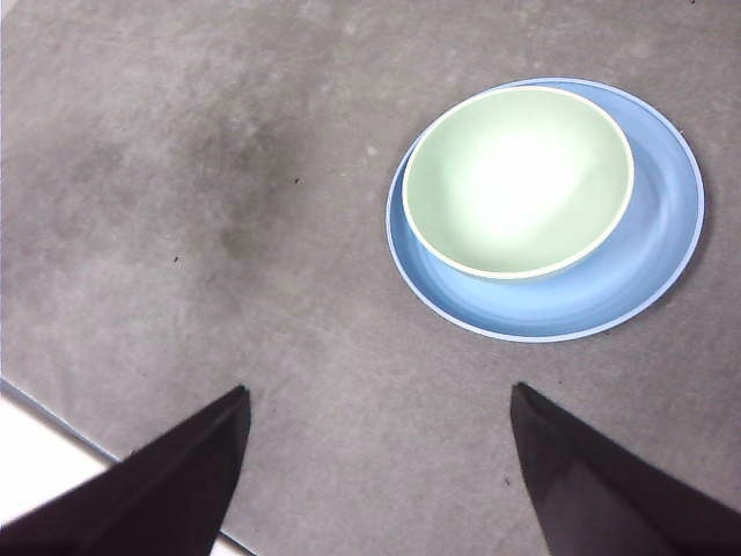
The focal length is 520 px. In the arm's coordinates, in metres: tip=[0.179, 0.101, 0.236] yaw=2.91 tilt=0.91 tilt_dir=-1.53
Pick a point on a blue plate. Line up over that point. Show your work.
Blue plate: at (648, 256)
Spot straight below the gripper: (500, 495)
Gap right in the image: about 0.108 m
Gap up in the image: about 0.136 m
Image right, in the arm's axes = (cos(yaw), sin(yaw)) = (cos(2.91), sin(2.91)) = (-0.973, 0.230)
Image up, in the arm's axes = (-sin(yaw), cos(yaw)) = (-0.230, -0.973)
Move = gap right * image right + gap up * image up = 0.108 * (-0.973, 0.230) + 0.136 * (-0.230, -0.973) = (-0.136, -0.107) m
New position = tip + move = (0.179, 0.101) + (-0.136, -0.107) = (0.043, -0.006) m
Distance to move = sqrt((-0.136)^2 + (-0.107)^2) = 0.173 m
Lined up before moving (within 0.02 m)? 0.173 >= 0.02, so no
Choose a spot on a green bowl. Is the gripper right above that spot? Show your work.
Green bowl: at (518, 181)
Spot straight below the gripper: (500, 495)
Gap right in the image: about 0.036 m
Gap up in the image: about 0.212 m
Image right, in the arm's axes = (cos(yaw), sin(yaw)) = (cos(2.91), sin(2.91)) = (-0.973, 0.230)
Image up, in the arm's axes = (-sin(yaw), cos(yaw)) = (-0.230, -0.973)
Move = gap right * image right + gap up * image up = 0.036 * (-0.973, 0.230) + 0.212 * (-0.230, -0.973) = (-0.084, -0.198) m
New position = tip + move = (0.179, 0.101) + (-0.084, -0.198) = (0.095, -0.097) m
Distance to move = sqrt((-0.084)^2 + (-0.198)^2) = 0.215 m
Lined up (within 0.02 m)? 0.215 >= 0.02, so no
